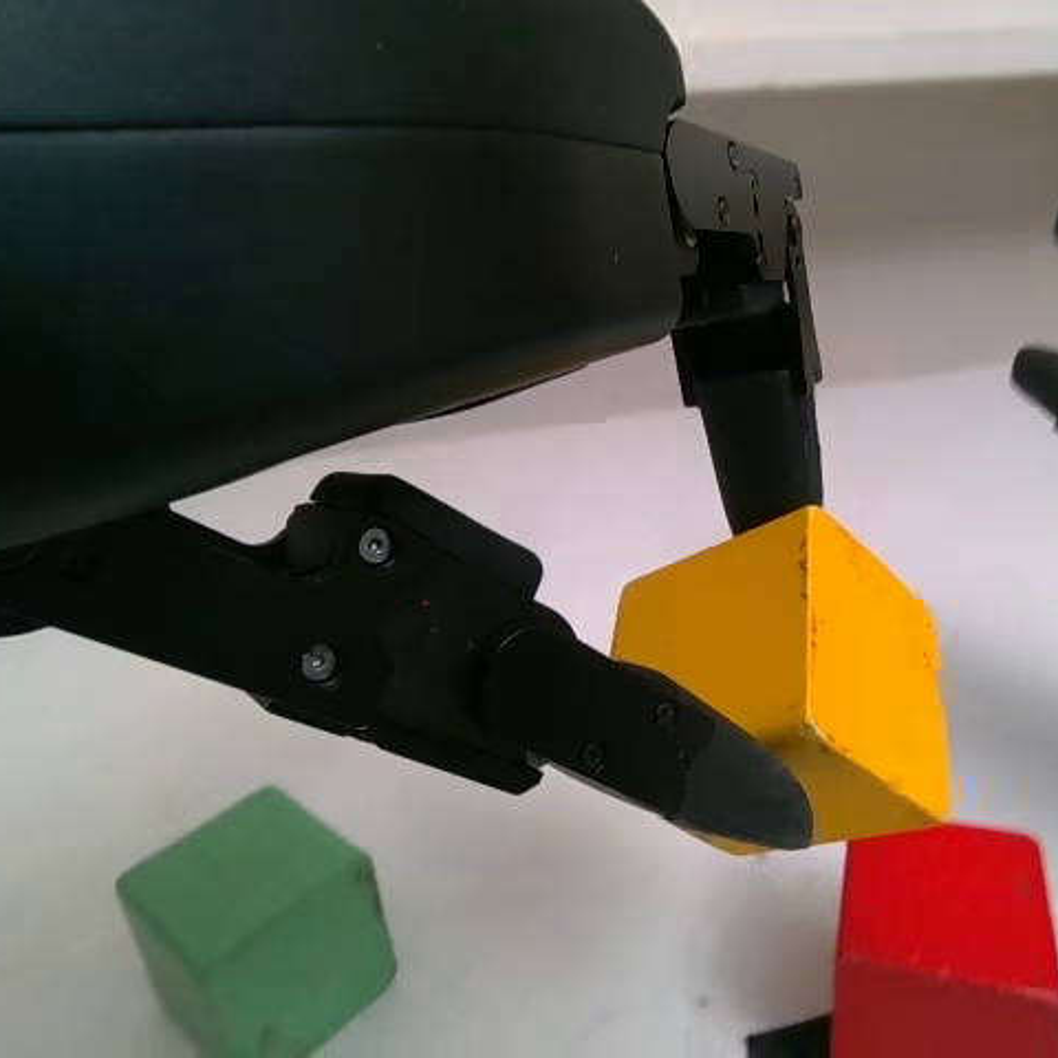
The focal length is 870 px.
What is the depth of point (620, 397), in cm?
54.0
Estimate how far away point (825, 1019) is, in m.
0.209
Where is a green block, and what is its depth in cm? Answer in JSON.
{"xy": [258, 922], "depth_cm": 19.2}
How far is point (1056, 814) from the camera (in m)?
0.262
